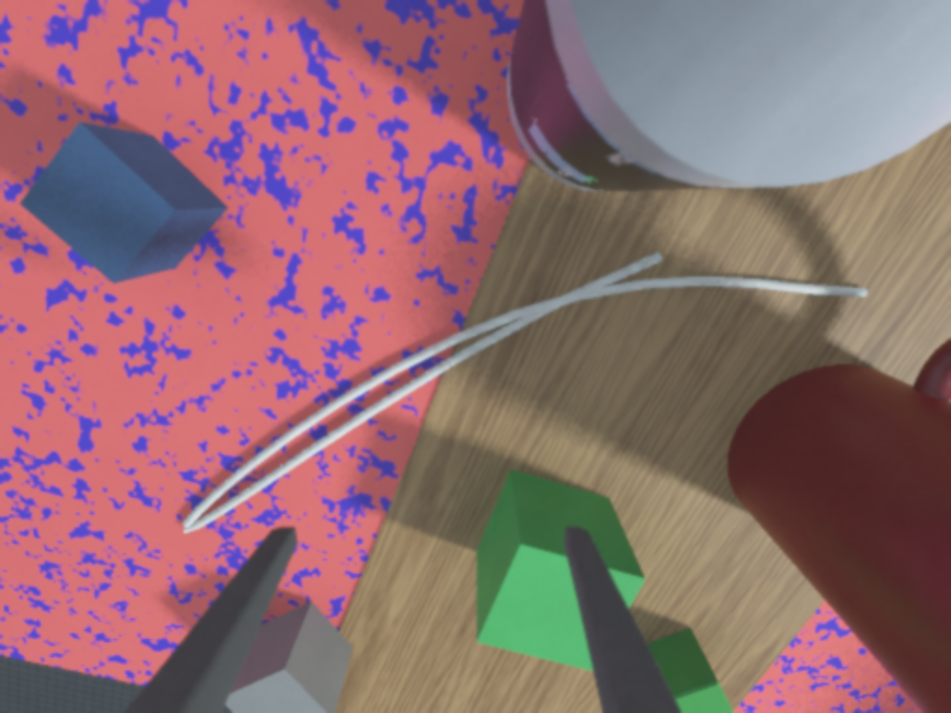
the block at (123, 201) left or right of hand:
left
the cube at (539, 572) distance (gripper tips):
7.1 cm
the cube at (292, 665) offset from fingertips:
left 6.7 cm; down 11.4 cm; forward 5.3 cm
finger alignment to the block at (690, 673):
right 10.8 cm; down 13.2 cm
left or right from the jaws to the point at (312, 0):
left
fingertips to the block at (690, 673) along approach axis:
6.3 cm
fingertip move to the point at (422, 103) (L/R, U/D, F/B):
left 0.7 cm; up 10.3 cm; forward 9.0 cm
